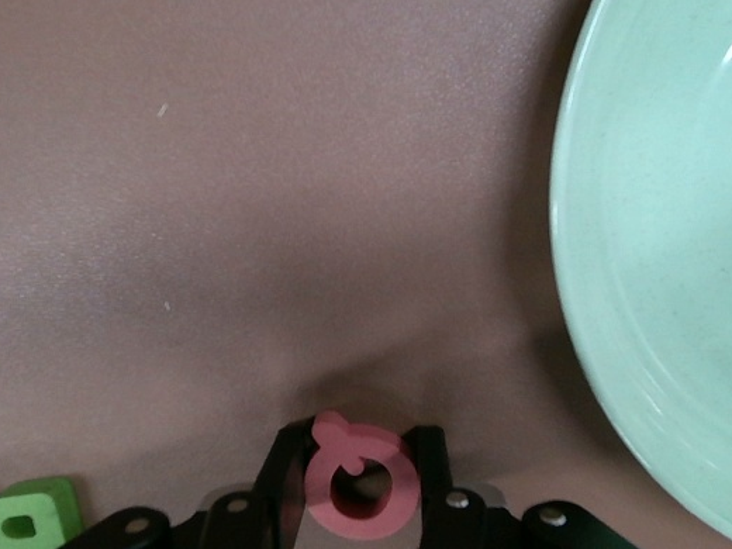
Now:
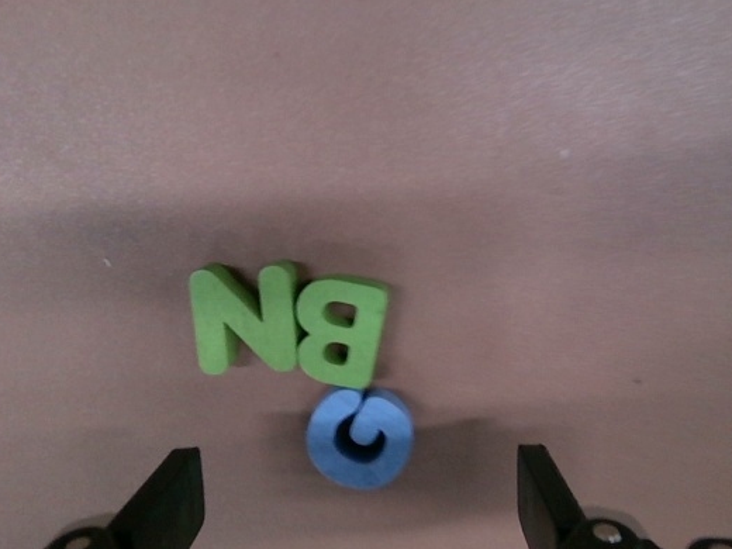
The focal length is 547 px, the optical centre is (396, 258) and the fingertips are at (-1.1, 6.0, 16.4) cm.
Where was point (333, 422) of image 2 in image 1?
out of view
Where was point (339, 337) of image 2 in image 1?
[29, 547]
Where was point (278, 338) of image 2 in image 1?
out of view
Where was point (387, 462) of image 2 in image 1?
out of view
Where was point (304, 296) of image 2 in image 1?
out of view
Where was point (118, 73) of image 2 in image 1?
out of view
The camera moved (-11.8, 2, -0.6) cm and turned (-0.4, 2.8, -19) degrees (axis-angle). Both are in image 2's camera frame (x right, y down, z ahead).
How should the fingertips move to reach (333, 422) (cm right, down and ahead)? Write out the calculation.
Match in image 1: out of view, so can't triangulate
Depth ≈ 16.0 cm
Right of the camera = (x - centre x) * depth / focal length = (333 - 396) * 16.0 / 547 = -1.8 cm
Down from the camera = (y - centre y) * depth / focal length = (422 - 258) * 16.0 / 547 = 4.8 cm
Offset = (right, down, depth) - fingertips = (-1.8, 4.8, 16.0) - (-1.1, 6.0, 16.4) = (-0.7, -1.2, -0.4) cm
Is that point where the fingertips would close? maybe
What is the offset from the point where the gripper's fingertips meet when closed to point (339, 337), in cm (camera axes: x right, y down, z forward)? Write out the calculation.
Match in image 1: (29, 547)
Lens distortion: small
With the camera's turn undone = (29, 547) rotated by (0.4, -2.8, 19) degrees = (-87, 409)
Parallax in x = -87 - 339 = -426 px
Pixels from centre = -87 - 396 = -483 px
Depth = (focal length * move right - pixels from centre * move ahead) / parallax = (547 * (-11.8) - (-483) * (-0.6)) / (-426) = (-6454.6 - 289.8) / (-426) = -6744.4 / (-426) = 15.8 cm
Right of the camera = (x - centre x) * depth / focal length = (339 - 396) * 15.8 / 547 = -1.6 cm
Down from the camera = (y - centre y) * depth / focal length = (337 - 258) * 15.8 / 547 = 2.3 cm
Offset = (right, down, depth) - fingertips = (-1.6, 2.3, 15.8) - (-1.1, 6.0, 16.4) = (-0.5, -3.7, -0.6) cm
Is that point where the fingertips would close? no
